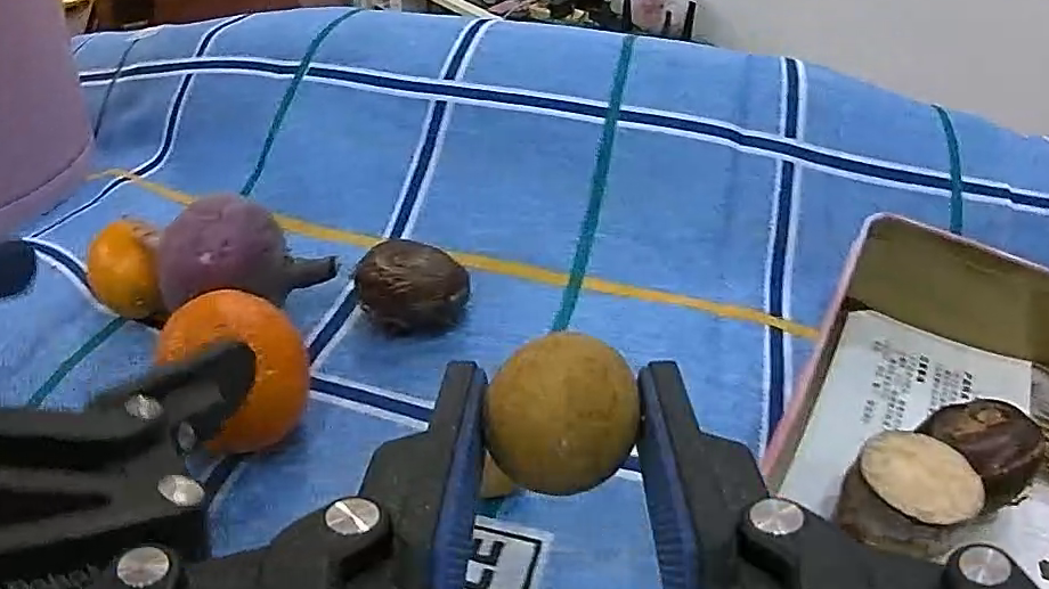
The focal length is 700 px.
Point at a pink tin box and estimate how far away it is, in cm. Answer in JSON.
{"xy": [948, 262], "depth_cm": 22.6}
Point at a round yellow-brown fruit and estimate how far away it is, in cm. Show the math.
Pixel: (562, 412)
Edges: (561, 330), (561, 496)
Span in the image = 496 - 330 = 166 px
Real span ~ 2.7 cm
Distance from the camera = focal length * real span / span in the image = 700 * 2.7 / 166 = 11.4 cm
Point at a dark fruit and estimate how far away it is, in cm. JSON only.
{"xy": [993, 433], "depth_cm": 16.4}
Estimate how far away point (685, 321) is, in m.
0.25
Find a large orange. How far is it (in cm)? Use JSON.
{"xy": [278, 352], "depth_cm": 18.4}
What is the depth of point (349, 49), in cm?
33.7
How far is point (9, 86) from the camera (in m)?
0.26
